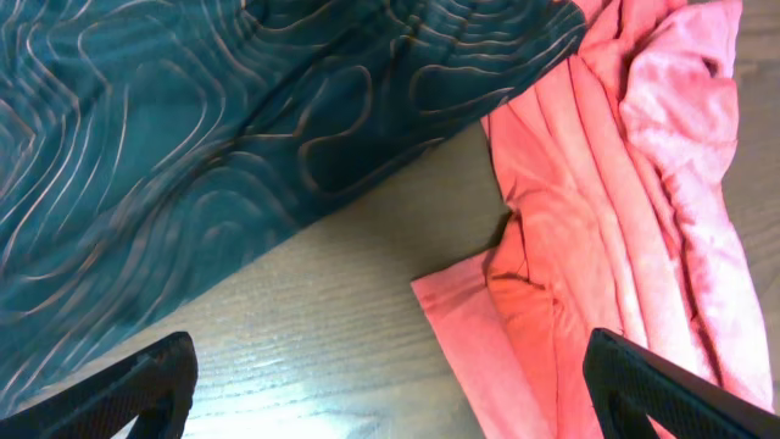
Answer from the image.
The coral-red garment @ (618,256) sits 23 cm from the gripper's fingertips.
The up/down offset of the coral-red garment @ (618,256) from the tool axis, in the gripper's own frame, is 6 cm down.
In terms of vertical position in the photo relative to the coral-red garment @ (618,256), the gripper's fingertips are further down.
